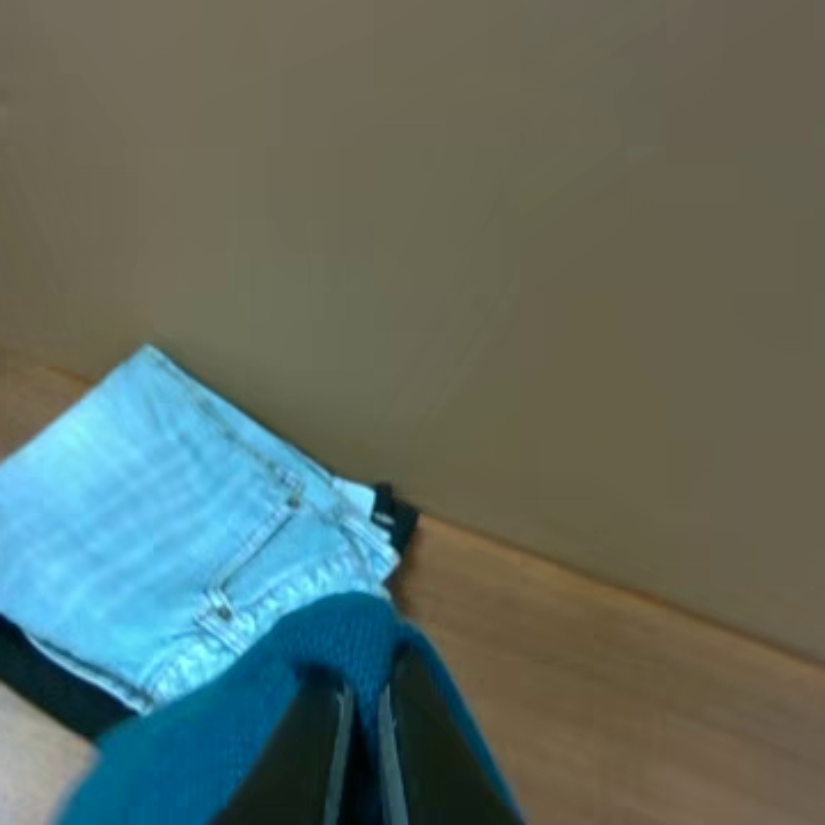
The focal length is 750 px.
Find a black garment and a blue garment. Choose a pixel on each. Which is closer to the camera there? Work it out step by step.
Black garment: at (85, 709), depth ≈ 46.5 cm
Blue garment: at (156, 530), depth ≈ 51.7 cm
Depths: 46.5 < 51.7
Closer to the camera: black garment
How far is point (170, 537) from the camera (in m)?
0.517
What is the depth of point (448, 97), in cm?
40.2
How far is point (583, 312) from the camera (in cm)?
46.6
